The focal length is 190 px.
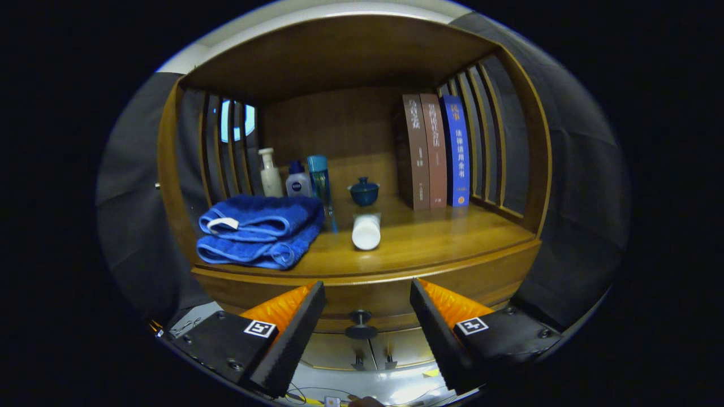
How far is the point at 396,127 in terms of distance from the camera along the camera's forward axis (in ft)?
1.315

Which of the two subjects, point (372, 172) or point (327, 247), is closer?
point (327, 247)

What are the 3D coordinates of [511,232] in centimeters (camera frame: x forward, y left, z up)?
(21.4, -21.9, -3.7)

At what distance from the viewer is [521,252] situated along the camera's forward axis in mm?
171

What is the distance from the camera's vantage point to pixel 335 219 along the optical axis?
354mm

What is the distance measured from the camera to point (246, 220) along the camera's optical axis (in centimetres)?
22.7

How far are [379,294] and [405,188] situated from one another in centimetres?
29.5

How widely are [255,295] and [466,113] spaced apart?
53.3 centimetres

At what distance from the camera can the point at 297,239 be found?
0.229m

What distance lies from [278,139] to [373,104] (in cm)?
29.5

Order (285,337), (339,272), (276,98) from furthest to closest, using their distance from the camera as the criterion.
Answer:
(276,98) → (339,272) → (285,337)

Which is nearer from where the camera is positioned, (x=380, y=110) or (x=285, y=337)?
(x=285, y=337)

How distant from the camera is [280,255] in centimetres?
19.2

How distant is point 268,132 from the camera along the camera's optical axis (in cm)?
45.0

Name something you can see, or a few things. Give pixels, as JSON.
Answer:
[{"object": "drawer knob", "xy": [360, 323]}]

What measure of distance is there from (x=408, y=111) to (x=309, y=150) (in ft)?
0.985

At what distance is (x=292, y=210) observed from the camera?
0.242m

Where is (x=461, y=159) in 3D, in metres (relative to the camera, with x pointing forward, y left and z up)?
(0.321, -0.189, 0.117)
